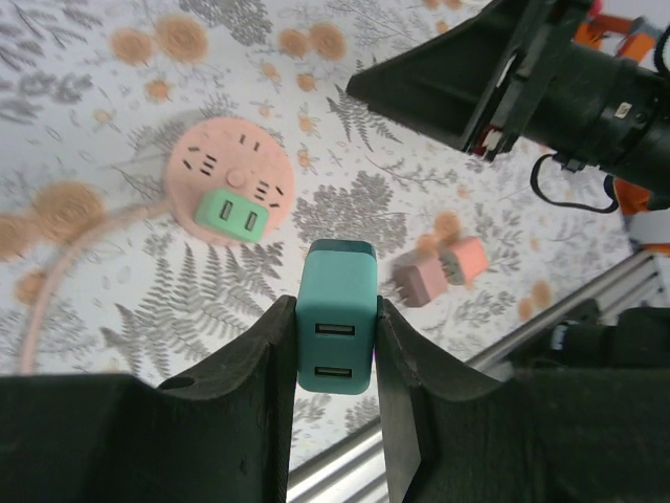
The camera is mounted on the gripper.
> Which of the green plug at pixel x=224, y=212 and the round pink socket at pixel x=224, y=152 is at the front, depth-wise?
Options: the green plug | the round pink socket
the green plug
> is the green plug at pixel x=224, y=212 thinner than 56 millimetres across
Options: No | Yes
Yes
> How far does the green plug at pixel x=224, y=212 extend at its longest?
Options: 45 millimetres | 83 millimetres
45 millimetres
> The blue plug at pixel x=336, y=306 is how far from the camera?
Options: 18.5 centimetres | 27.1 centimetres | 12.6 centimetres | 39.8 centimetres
12.6 centimetres
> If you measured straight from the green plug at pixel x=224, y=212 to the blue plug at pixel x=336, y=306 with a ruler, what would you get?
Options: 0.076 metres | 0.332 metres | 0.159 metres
0.159 metres
